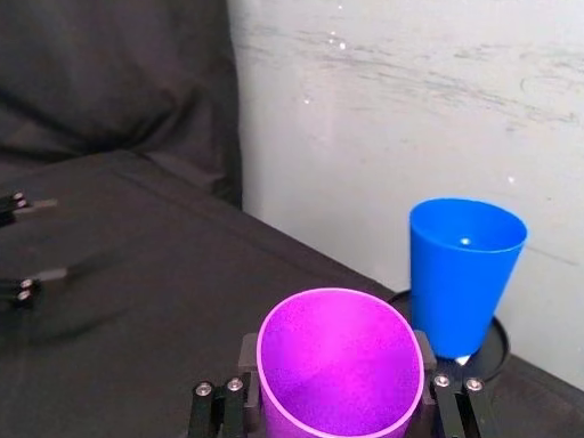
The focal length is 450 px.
**How wide is the blue cup at [463, 272] where the fingers would close on it? No need to be exact.**
About 52 mm.

**How long would the blue cup at [463, 272] be if I held it up to a ruler? No need to be exact.**
About 94 mm.

**Distance of the blue cup at [463, 272] relative to the purple cup at [337, 372]? No need to be exact.**
About 95 mm.

**nearer the camera? the blue cup at [463, 272] or the purple cup at [337, 372]**
The purple cup.

